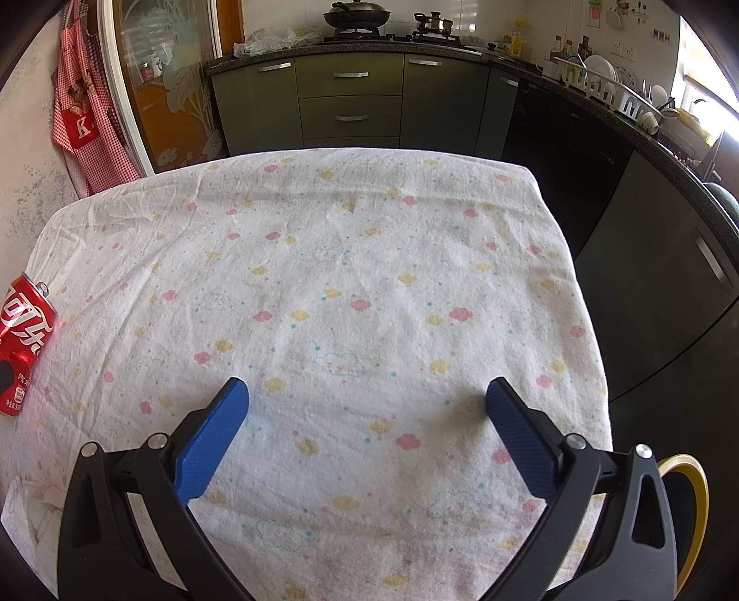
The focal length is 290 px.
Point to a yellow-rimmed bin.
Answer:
(688, 509)

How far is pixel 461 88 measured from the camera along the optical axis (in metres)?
0.954

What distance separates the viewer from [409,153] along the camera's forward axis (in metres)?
0.185

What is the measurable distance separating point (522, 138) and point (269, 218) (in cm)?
104.8

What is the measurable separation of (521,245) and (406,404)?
0.125m

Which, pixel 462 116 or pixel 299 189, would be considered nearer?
pixel 299 189

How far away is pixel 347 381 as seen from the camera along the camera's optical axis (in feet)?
0.388

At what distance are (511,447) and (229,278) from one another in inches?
6.41

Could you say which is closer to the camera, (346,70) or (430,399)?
(430,399)

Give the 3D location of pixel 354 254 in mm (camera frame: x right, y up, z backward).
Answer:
(-7, 28, -160)

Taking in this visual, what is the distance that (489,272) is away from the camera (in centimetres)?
15.2

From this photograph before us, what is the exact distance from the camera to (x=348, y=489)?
0.300 feet

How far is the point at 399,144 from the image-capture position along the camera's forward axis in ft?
4.002

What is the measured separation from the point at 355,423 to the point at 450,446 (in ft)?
0.131

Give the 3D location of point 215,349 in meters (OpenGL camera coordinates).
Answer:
(-0.075, -0.023, -0.126)

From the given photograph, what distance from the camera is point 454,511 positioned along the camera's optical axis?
84mm

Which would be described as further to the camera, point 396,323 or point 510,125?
point 510,125

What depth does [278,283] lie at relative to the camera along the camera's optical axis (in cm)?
14.9
